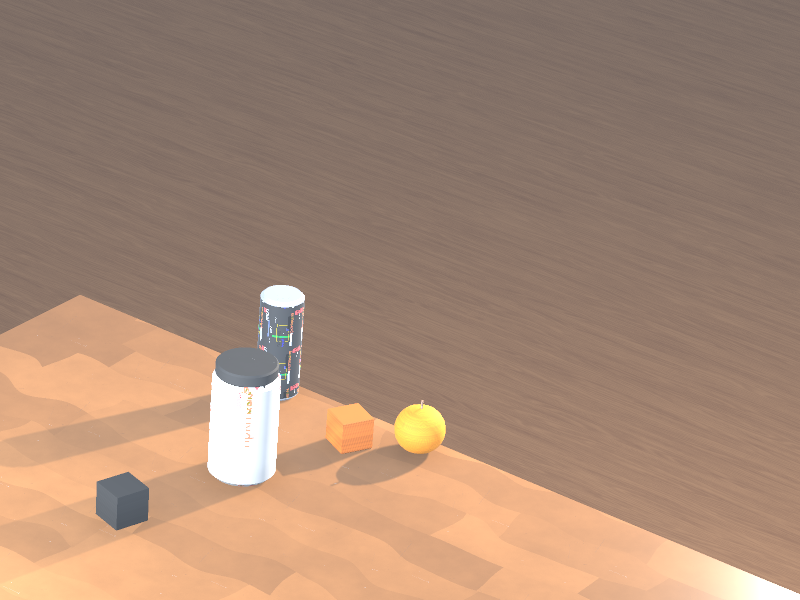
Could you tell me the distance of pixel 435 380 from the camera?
570.8cm

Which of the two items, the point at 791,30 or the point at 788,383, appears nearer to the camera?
the point at 788,383

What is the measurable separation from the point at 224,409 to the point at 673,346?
2542 mm

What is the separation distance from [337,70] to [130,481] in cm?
365.5

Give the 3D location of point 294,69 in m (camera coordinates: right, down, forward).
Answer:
(-0.240, -0.525, 6.984)

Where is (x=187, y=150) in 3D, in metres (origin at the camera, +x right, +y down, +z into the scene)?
(-0.454, -0.319, 6.546)

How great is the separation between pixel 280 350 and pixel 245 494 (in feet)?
0.765

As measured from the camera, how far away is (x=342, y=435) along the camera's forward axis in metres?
3.577

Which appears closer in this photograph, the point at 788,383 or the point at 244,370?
the point at 244,370

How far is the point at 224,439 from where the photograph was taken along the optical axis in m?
3.480

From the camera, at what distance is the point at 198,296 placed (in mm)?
5943

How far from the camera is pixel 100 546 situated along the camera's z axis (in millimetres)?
3372

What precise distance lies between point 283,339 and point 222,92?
10.617ft

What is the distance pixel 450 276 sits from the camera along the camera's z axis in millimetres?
6099

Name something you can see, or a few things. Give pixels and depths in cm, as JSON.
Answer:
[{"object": "can", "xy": [283, 333], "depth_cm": 364.8}]

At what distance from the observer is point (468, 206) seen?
6397 millimetres

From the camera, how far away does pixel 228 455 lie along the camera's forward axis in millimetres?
3486

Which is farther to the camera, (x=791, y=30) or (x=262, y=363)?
(x=791, y=30)
